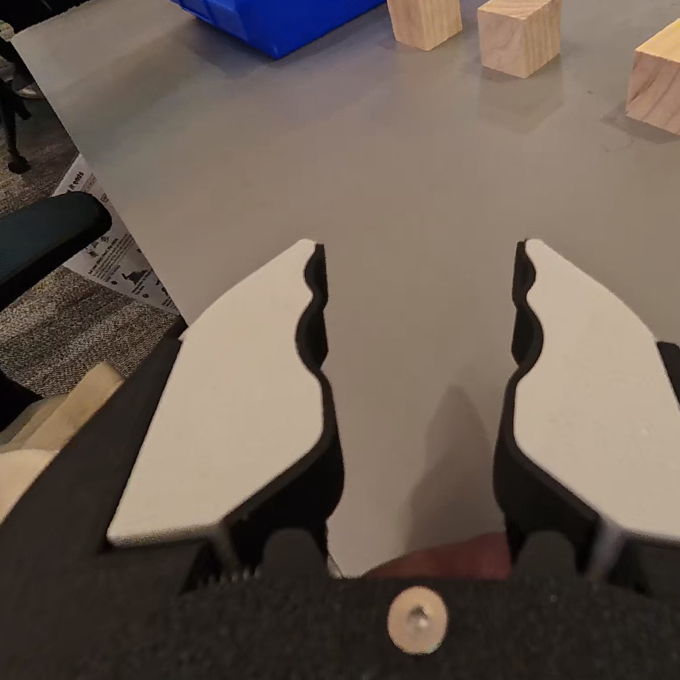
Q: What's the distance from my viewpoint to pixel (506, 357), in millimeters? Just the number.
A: 191
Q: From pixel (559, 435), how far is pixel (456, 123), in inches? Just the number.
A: 10.5
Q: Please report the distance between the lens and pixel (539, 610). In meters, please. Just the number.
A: 0.051
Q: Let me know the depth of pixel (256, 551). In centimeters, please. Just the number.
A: 7.3
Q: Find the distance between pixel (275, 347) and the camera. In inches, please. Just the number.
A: 3.7
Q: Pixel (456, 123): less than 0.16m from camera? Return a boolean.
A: false
